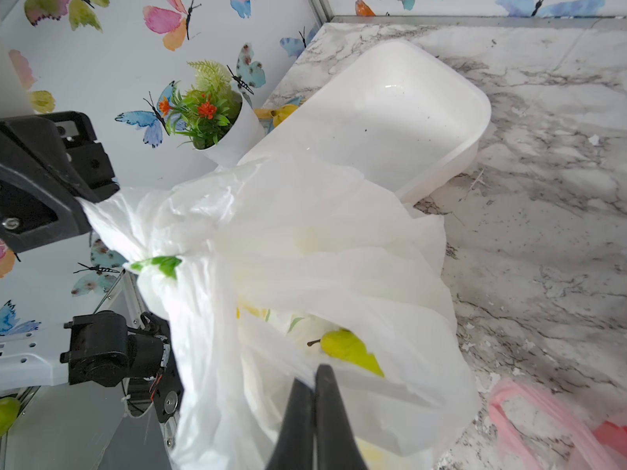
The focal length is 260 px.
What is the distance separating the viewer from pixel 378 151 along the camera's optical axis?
1.383 ft

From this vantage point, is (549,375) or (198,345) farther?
(549,375)

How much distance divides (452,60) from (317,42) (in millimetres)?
342

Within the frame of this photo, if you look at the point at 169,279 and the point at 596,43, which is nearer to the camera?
the point at 169,279

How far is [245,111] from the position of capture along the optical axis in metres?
0.46

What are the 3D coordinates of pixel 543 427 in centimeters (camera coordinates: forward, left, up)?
(23.3, -19.9, -15.6)

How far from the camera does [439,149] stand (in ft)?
1.22

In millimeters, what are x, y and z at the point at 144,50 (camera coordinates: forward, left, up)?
(508, 334, 339)

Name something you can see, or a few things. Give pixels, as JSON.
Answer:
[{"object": "green pear", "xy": [349, 347]}]

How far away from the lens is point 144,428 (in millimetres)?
434

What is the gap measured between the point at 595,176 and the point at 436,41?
31.9 cm

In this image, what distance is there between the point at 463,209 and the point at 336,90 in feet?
0.89

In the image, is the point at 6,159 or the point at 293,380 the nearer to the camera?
the point at 293,380

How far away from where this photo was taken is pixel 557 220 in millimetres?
284

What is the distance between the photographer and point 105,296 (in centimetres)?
65.6

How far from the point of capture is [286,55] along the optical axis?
68.7 centimetres

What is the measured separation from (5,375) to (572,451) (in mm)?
578

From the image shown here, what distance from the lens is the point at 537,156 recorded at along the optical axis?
1.035 feet
